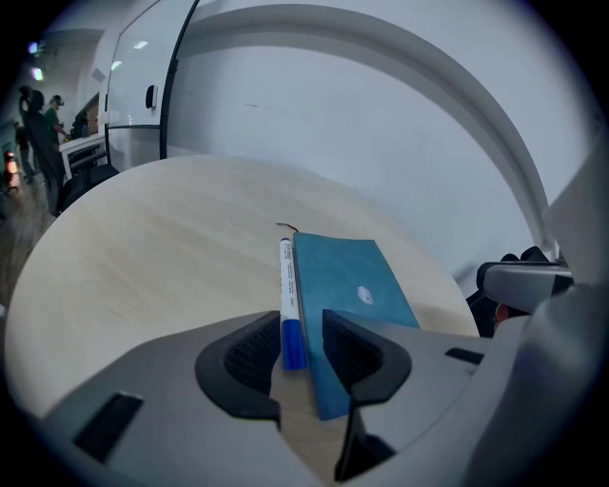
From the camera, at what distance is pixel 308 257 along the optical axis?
0.189 m

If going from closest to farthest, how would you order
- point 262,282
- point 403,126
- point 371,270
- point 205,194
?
1. point 262,282
2. point 371,270
3. point 205,194
4. point 403,126

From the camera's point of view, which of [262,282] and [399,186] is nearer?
[262,282]

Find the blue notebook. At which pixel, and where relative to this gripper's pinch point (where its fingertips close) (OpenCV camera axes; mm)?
[350, 286], offset (49, 1, 58)

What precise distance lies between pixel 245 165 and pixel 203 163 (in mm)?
150

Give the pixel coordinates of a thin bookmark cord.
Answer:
(286,226)

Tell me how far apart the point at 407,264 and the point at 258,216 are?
33.5 cm

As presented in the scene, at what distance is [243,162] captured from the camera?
0.492 metres

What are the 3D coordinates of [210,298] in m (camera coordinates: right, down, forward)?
(-0.089, 0.053, 0.118)

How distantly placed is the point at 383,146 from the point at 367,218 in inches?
17.30

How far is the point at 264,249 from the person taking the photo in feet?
0.615

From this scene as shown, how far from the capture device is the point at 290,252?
0.188 meters

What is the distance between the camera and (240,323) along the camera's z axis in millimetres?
82

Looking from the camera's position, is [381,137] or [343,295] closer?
[343,295]

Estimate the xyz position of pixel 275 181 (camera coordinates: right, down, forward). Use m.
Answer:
(-0.088, -0.187, 0.413)

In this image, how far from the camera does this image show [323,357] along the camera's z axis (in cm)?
10.9

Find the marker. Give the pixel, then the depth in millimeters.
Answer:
[286,281], 155 millimeters

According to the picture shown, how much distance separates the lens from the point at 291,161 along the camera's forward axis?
0.694 m

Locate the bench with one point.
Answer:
[143,248]

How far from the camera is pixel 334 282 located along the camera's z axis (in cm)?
16.7

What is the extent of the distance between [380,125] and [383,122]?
0.066 feet
